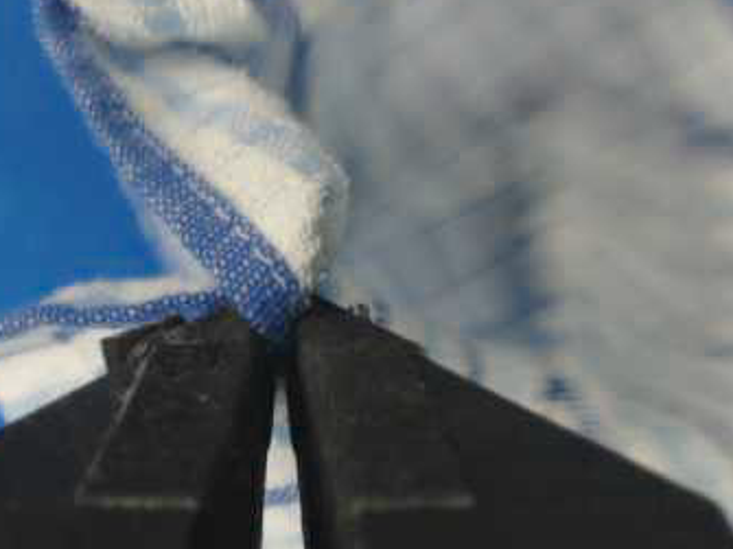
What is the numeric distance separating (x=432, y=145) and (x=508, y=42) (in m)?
0.030

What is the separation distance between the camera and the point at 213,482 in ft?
0.303

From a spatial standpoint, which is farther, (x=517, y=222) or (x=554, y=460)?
(x=517, y=222)

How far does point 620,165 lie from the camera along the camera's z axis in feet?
1.045

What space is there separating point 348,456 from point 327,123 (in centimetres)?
21.5

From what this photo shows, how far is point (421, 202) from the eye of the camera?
0.313 meters

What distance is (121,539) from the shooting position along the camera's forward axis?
0.082m

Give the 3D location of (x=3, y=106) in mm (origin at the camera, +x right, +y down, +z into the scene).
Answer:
(-80, -37, 310)

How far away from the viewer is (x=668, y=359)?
309 millimetres

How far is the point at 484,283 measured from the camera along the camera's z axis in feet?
1.018

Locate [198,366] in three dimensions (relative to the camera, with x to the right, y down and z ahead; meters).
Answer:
(-0.014, 0.008, 0.121)

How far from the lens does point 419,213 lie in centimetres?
31.2

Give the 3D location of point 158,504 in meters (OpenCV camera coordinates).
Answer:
(-0.013, 0.014, 0.087)

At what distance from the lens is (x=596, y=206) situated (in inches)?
12.44

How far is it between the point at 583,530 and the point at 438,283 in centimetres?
22.3

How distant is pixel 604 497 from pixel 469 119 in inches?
9.16

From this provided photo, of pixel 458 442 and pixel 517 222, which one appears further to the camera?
pixel 517 222

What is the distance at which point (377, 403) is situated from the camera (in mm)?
111

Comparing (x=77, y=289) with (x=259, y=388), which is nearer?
(x=259, y=388)

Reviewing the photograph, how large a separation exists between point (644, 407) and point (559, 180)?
0.053 metres

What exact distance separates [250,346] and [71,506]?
44 mm
